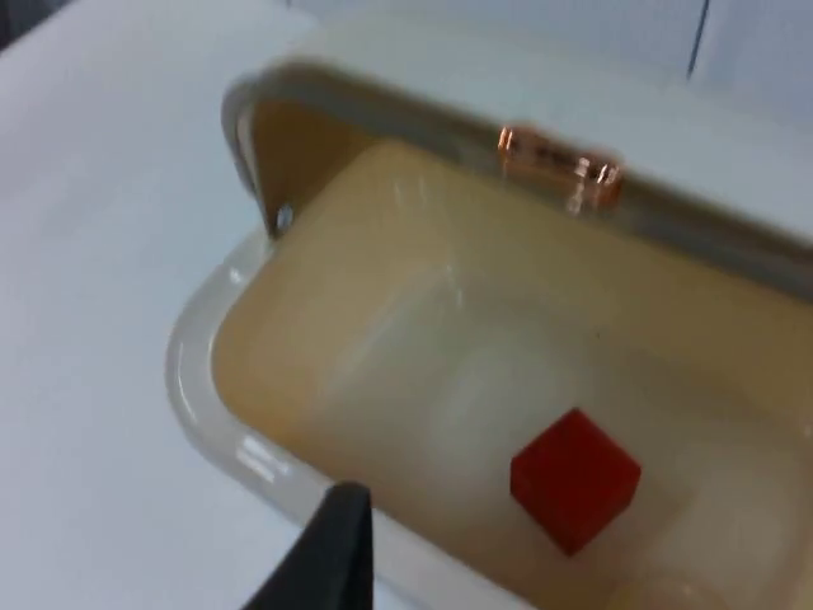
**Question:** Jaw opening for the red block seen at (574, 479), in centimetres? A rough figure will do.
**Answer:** Looks like 6 cm.

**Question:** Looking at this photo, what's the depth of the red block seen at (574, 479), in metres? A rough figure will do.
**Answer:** The camera is 0.41 m from the red block seen at (574, 479).

